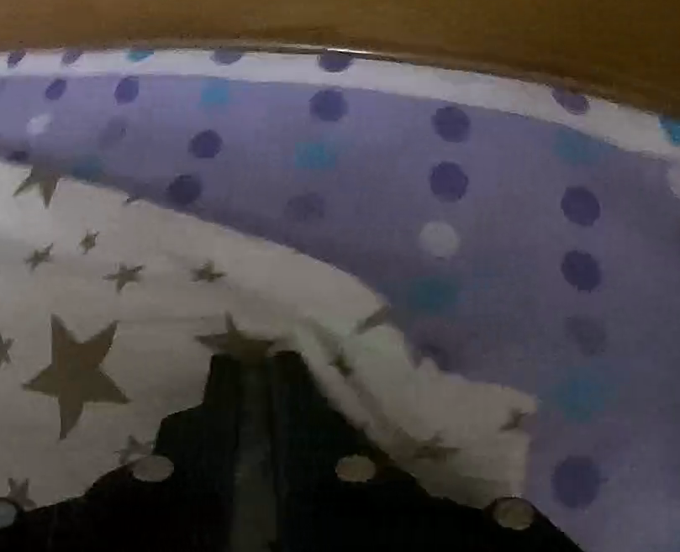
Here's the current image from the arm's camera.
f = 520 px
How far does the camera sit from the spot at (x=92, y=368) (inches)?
5.5 inches
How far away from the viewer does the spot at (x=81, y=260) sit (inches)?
6.2 inches
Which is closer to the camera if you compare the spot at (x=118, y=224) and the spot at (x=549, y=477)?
The spot at (x=549, y=477)
